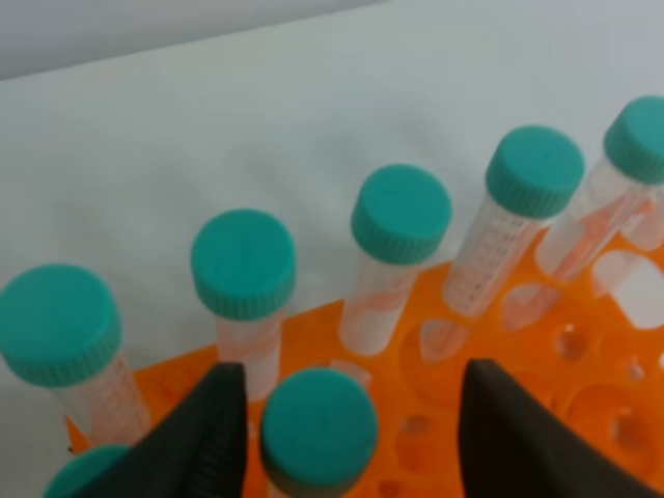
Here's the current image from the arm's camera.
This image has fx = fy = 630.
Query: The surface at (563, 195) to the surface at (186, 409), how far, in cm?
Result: About 9.6cm
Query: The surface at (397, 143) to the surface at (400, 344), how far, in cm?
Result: About 13.7cm
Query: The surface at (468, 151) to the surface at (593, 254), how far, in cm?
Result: About 12.1cm
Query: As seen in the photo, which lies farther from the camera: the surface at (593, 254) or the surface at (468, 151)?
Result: The surface at (468, 151)
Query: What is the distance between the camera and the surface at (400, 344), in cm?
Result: About 19.2cm
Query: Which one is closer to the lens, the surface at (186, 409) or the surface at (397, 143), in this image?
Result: The surface at (186, 409)
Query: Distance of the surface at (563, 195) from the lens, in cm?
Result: About 14.5cm
